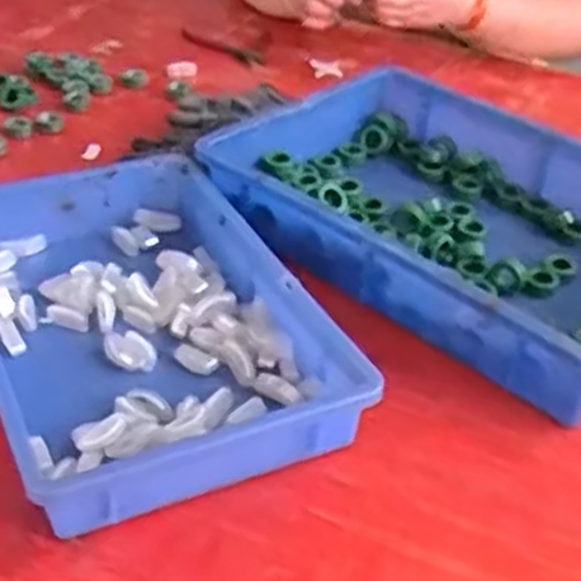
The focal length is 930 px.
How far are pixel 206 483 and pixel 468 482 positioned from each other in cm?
17.9

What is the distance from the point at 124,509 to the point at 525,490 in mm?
269

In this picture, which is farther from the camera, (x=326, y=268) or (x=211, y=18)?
(x=211, y=18)

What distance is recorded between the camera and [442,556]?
1.873ft

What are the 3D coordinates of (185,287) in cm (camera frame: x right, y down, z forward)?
(-8.7, -0.3, 76.7)

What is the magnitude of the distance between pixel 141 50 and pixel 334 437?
83.1 cm

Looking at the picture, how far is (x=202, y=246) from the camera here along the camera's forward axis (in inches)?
32.54

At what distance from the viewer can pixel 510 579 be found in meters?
0.561

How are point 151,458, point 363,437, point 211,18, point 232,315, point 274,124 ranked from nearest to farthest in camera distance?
point 151,458 → point 363,437 → point 232,315 → point 274,124 → point 211,18

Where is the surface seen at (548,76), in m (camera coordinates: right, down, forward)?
(0.325, -0.268, 1.197)

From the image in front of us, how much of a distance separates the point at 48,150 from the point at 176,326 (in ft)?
1.222

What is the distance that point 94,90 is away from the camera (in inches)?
43.92

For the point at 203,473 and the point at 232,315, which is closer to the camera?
the point at 203,473

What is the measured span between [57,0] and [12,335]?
2.457 ft

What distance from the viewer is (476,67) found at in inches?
47.71

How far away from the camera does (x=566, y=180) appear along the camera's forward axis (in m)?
0.911

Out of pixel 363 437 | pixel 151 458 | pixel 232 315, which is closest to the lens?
pixel 151 458

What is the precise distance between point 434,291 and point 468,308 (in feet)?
0.097

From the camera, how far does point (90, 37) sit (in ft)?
4.196

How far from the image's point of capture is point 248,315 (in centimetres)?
74.9

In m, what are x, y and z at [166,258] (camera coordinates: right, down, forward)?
(-0.107, -0.028, 0.797)

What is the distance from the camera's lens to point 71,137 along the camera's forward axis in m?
1.048

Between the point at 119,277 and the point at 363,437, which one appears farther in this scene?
the point at 119,277
